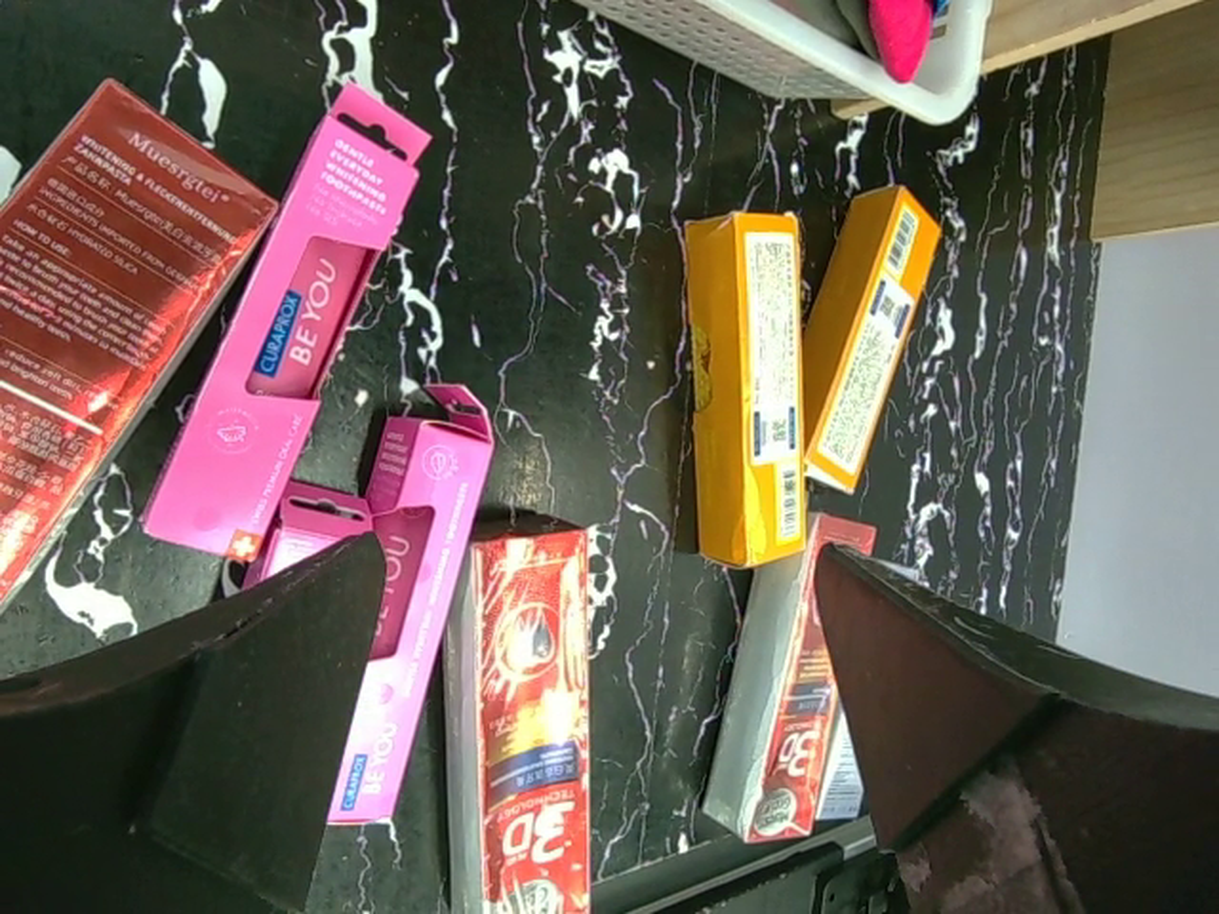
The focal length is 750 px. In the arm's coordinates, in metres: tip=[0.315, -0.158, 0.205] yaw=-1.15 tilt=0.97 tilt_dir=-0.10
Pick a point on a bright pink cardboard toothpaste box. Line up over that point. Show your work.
Bright pink cardboard toothpaste box: pixel (429, 471)
Spot straight below the gripper: (326, 479)
Gap right in the image ≈ 0.029 m
Gap up in the image ≈ 0.006 m
Image right, in the arm's axes = (cos(yaw), sin(yaw)) = (cos(-1.15), sin(-1.15)) = (0.408, -0.913)
Image up, in the arm's axes = (-sin(yaw), cos(yaw)) = (0.913, 0.408)
Move = gap right × image right + gap up × image up = 0.029 × (0.408, -0.913) + 0.006 × (0.913, 0.408) = (0.017, -0.024) m
New position = tip + move = (0.315, -0.158) + (0.017, -0.024) = (0.332, -0.182) m
Length of the move = √(0.017² + (-0.024)²) = 0.029 m
Lined up to begin with (within 0.02 m)? 0.029 ≥ 0.02, so no
